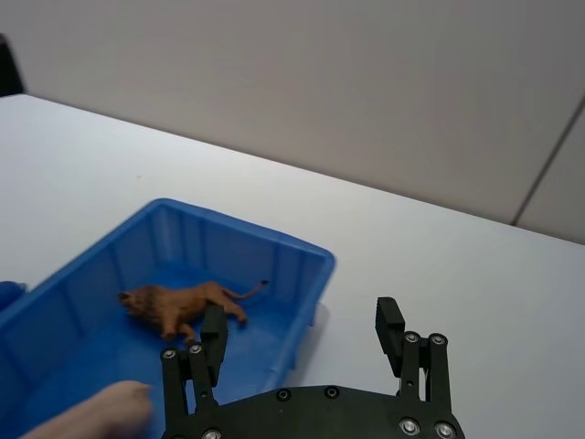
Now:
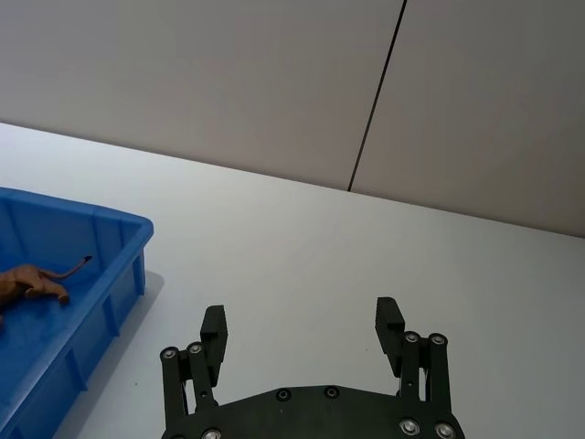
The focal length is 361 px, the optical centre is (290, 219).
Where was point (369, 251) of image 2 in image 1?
[552, 305]
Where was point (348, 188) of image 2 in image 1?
[513, 223]
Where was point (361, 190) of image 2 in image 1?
[528, 226]
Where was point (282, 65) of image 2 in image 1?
[458, 86]
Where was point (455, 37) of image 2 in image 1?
out of view
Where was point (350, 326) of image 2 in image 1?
[542, 399]
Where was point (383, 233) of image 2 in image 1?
[566, 283]
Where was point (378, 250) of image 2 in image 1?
[563, 304]
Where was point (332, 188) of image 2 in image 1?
[494, 222]
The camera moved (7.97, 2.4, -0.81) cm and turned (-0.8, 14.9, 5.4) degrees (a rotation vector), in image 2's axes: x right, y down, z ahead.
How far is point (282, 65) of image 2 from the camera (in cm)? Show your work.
Same point in image 1: (458, 86)
Lens distortion: small
Without the rotation = (458, 86) rotated by (0.8, -14.9, -5.4) degrees = (343, 81)
Shift in x = 343 - 282 = 61 px
Pixels from centre = 343 - 290 = 53 px
Depth = (focal length · move right - pixels from centre · move ahead) / shift = (361 · 7.97 - 53 · (-0.81)) / 61 = (2877.17 - (-42.93)) / 61 = 2920.1 / 61 = 47.9 cm
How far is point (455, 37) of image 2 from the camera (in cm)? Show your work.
Same point in image 1: out of view, so can't triangulate
Depth ≈ 43.2 cm
